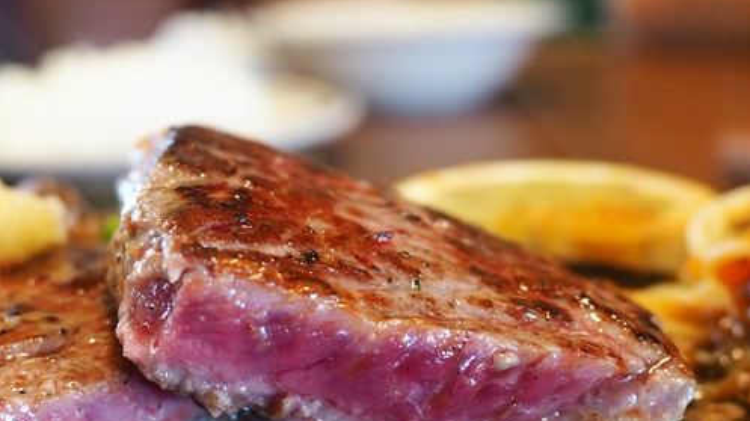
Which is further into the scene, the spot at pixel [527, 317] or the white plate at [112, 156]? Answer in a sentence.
Of the spot at pixel [527, 317] and the white plate at [112, 156], the camera is farther from the white plate at [112, 156].

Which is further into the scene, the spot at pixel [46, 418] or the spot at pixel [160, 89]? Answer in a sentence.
Of the spot at pixel [46, 418] and the spot at pixel [160, 89], the camera is farther from the spot at pixel [160, 89].

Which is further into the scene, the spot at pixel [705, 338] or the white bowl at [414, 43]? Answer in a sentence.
Of the spot at pixel [705, 338] and the white bowl at [414, 43], the camera is farther from the white bowl at [414, 43].

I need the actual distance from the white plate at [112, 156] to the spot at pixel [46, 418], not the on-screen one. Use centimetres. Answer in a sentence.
The Euclidean distance from the white plate at [112, 156] to the spot at pixel [46, 418] measures 24.8 cm.

